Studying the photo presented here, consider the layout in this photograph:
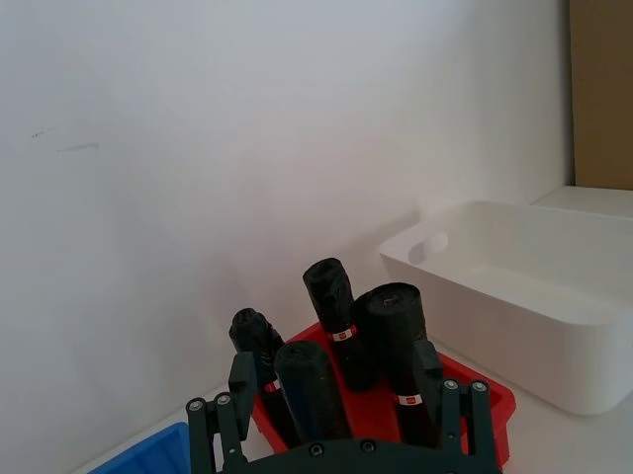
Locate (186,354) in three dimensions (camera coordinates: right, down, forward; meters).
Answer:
(-0.172, 0.159, 0.507)

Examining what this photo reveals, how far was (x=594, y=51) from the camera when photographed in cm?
69.0

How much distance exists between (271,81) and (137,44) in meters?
0.158

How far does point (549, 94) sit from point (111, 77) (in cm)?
76.9

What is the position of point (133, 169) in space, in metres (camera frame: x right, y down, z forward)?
(-0.210, -0.071, 0.441)

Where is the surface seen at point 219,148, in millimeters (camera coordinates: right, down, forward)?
(-123, -104, 483)

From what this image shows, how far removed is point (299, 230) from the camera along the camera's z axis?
55.6 cm

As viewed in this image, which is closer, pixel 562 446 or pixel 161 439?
pixel 562 446

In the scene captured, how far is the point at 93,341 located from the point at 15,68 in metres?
0.298

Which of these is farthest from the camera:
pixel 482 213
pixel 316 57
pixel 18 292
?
pixel 482 213

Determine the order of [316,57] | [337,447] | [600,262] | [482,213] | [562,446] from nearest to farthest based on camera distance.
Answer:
[337,447] < [562,446] < [600,262] < [316,57] < [482,213]

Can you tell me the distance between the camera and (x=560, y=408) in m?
0.358

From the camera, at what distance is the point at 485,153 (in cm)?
70.8

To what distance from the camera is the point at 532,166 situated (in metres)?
0.779

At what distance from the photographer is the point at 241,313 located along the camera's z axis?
1.227ft

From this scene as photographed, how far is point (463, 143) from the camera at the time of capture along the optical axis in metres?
0.677

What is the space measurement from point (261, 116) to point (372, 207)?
0.726 ft

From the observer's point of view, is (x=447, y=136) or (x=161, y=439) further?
(x=447, y=136)

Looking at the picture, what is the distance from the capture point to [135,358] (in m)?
0.476

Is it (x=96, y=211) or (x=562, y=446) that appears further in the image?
(x=96, y=211)

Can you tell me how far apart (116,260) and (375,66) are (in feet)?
1.430

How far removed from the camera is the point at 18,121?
1.258ft

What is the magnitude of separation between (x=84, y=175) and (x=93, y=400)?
0.266m
